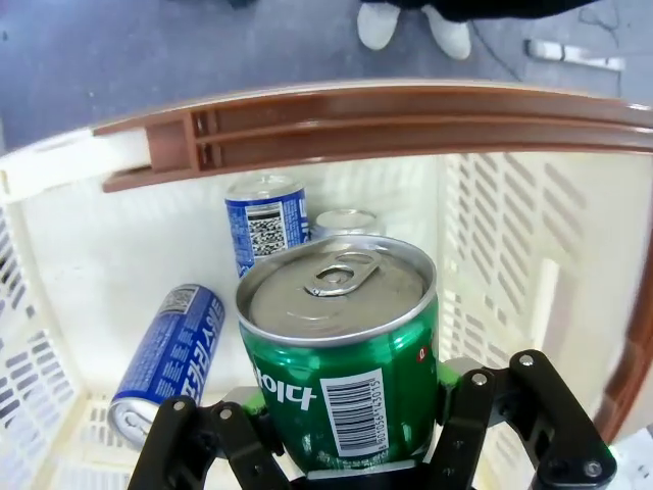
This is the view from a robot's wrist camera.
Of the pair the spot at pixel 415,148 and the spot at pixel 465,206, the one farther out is the spot at pixel 465,206.
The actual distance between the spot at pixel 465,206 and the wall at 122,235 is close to 25.7cm.
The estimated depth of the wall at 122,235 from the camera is 26.1cm.
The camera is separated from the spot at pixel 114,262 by 26.8cm.
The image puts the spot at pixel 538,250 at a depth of 15.7cm.
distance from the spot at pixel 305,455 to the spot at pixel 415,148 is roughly 9.2cm
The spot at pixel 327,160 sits 6.4cm from the camera.
